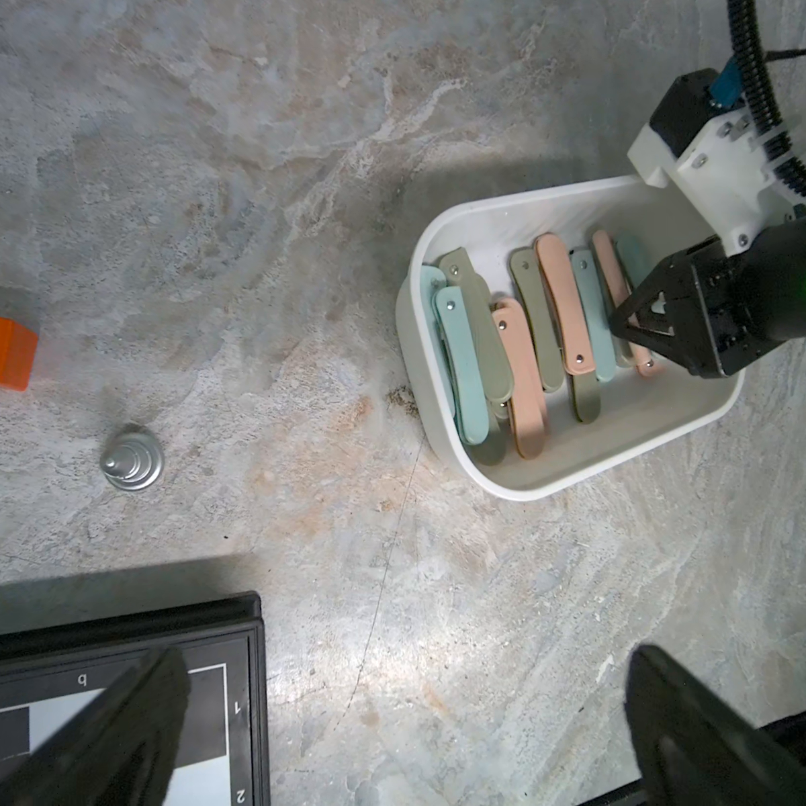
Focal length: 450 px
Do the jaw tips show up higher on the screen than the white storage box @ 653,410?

No.

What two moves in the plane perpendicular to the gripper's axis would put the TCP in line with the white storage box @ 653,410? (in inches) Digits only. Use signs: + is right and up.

+7.4, -2.5

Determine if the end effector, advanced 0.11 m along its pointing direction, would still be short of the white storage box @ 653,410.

Yes.

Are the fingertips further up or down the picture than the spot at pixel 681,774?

Up.

